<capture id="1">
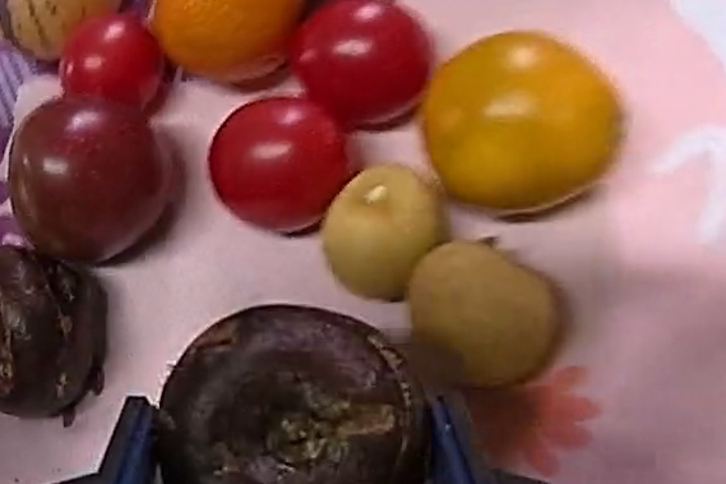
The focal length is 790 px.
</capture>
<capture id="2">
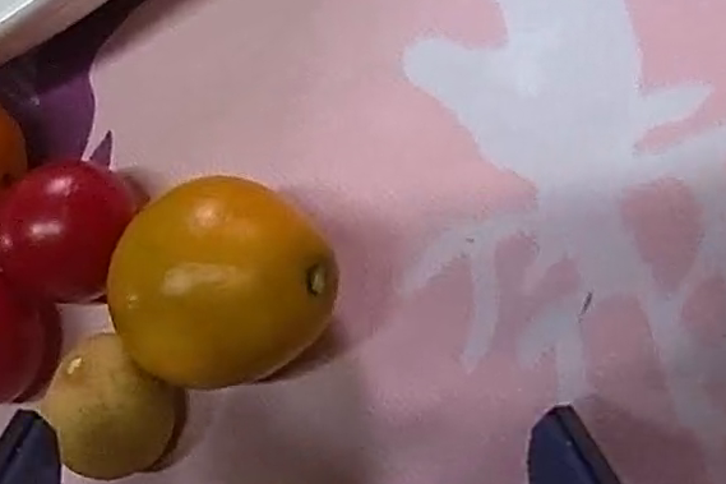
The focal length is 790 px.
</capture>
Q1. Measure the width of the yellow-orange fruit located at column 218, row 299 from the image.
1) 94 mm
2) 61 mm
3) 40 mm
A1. 3

